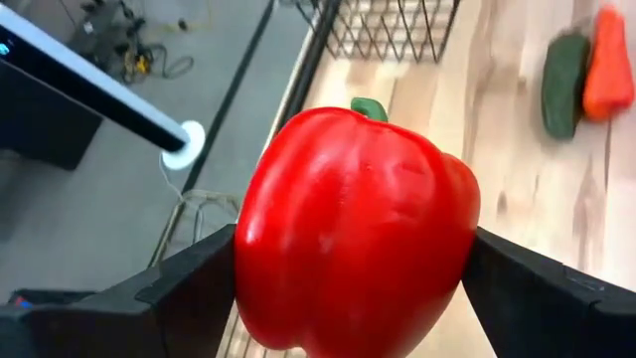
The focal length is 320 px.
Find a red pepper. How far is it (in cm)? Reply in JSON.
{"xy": [356, 227], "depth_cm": 8.3}
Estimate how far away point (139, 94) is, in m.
2.230
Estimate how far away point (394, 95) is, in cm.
42.8
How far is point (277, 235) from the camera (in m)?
0.084
